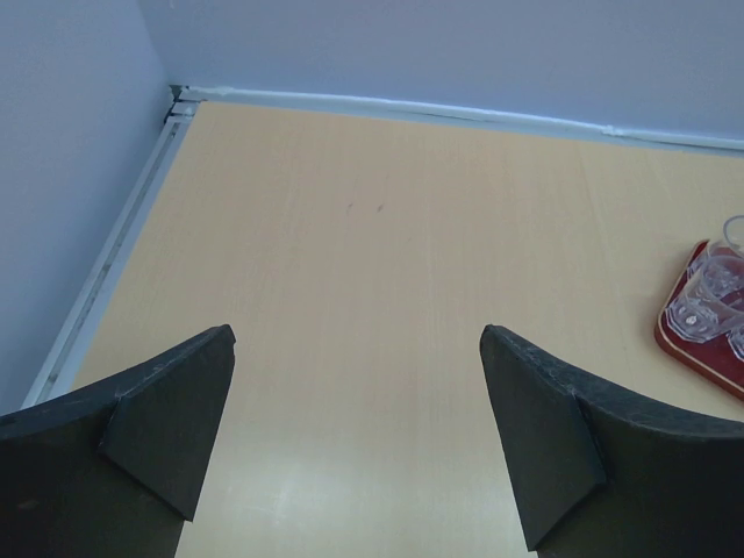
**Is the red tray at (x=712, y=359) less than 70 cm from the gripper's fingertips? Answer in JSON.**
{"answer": true}

